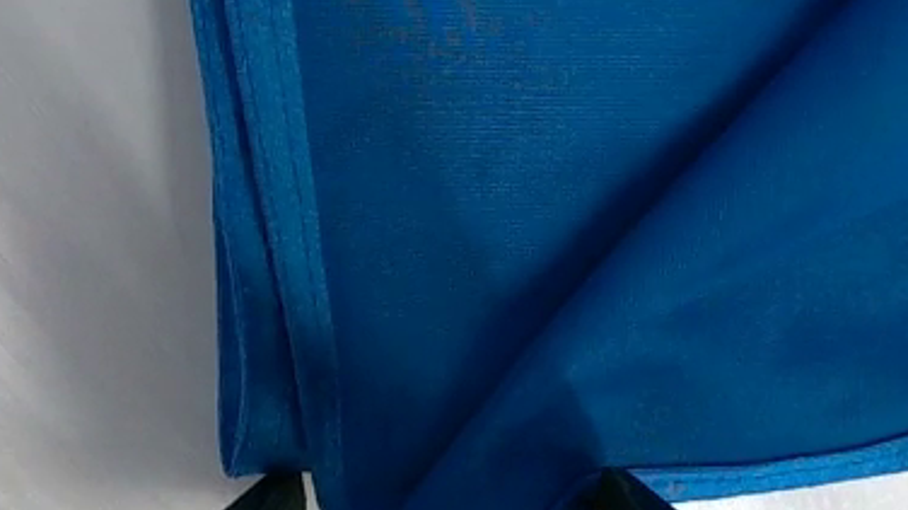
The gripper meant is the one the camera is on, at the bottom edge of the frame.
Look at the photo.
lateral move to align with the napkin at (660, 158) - right by 32 mm
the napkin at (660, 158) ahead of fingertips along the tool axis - 31 mm
